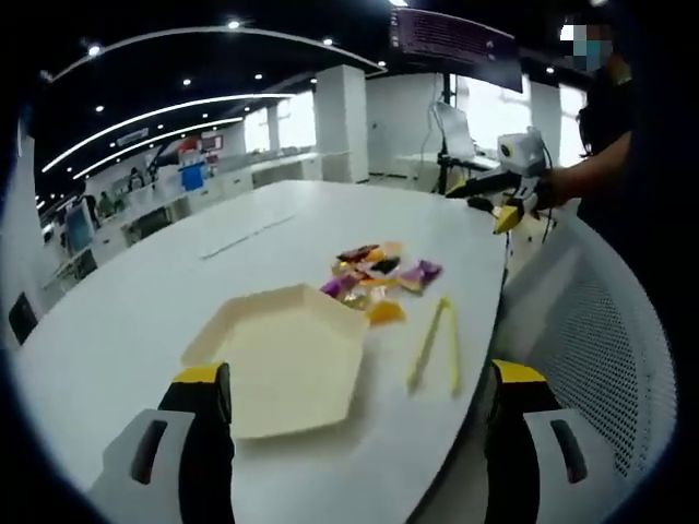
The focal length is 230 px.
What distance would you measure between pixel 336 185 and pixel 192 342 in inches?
37.02

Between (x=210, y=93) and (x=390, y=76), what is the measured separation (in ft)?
13.237

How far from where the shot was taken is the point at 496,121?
303.9cm

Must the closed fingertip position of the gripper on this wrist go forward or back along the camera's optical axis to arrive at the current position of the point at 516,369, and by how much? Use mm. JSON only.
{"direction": "back", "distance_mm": 39}

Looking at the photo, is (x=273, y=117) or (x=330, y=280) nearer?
(x=330, y=280)

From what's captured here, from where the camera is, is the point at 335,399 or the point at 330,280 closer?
the point at 335,399

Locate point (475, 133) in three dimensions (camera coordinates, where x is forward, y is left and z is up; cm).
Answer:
(336.0, -219.9, 245.0)

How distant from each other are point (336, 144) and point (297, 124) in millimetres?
1636

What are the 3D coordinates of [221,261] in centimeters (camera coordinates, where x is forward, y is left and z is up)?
(45.7, 30.7, 1.0)

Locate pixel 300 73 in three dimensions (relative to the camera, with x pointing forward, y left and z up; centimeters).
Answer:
(358.9, 121.4, 415.0)

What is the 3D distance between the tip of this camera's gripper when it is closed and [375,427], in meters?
0.107

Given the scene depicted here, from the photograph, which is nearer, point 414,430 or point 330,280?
point 414,430

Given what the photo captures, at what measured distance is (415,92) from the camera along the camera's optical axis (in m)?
3.684

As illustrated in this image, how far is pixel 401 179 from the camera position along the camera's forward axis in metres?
4.594

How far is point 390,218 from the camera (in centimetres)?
60.3

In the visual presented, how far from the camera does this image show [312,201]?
31.89 inches

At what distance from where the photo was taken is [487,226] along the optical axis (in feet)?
1.789

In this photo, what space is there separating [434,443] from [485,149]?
4.613 metres

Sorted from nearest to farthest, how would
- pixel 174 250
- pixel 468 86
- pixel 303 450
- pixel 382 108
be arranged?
pixel 303 450, pixel 174 250, pixel 468 86, pixel 382 108

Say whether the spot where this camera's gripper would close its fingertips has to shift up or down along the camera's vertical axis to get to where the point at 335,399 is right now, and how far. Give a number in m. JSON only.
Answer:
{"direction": "down", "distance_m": 0.076}

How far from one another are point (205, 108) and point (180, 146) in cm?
118.3

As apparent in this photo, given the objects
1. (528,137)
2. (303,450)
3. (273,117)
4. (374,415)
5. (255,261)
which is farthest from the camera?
(273,117)

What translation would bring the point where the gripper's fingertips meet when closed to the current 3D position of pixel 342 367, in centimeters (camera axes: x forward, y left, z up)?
(10.2, 1.3, -5.6)

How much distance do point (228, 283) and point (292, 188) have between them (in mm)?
799

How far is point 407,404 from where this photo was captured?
188mm

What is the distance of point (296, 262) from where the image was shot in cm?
43.2

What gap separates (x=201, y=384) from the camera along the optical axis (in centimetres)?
7.1
